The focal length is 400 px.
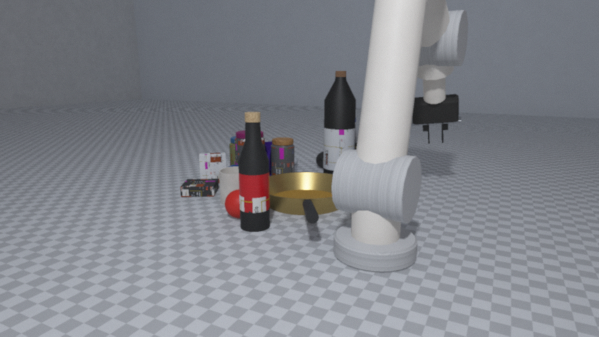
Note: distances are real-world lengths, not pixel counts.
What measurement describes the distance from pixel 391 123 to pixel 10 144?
178.9cm

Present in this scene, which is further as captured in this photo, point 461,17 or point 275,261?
point 461,17

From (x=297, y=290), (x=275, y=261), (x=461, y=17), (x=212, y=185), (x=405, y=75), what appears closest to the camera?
(x=297, y=290)

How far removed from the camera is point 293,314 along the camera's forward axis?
52.3 centimetres

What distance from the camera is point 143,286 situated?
1.937 ft

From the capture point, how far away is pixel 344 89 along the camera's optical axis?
1.09m

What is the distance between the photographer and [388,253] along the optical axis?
0.62 meters

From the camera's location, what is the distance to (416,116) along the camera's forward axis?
0.95 meters

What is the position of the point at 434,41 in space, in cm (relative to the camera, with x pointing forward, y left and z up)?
(77.9, -26.1, 24.5)

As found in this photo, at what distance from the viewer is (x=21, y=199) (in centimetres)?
99.3

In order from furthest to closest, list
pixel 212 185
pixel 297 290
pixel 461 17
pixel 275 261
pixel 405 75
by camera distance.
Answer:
1. pixel 212 185
2. pixel 461 17
3. pixel 275 261
4. pixel 405 75
5. pixel 297 290

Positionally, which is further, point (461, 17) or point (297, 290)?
point (461, 17)

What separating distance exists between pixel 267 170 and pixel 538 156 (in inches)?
48.15

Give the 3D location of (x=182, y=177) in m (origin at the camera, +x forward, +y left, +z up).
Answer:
(1.205, 0.351, -0.027)

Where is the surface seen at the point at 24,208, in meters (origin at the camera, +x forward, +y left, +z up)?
(0.929, 0.634, -0.092)

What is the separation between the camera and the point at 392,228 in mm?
651

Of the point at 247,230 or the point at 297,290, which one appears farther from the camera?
the point at 247,230

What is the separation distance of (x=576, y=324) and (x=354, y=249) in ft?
0.98

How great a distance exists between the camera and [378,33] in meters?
0.64

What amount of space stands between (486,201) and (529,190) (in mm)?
183

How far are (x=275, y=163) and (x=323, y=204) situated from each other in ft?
0.98

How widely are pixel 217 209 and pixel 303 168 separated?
0.46 meters

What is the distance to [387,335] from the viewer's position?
0.48 metres
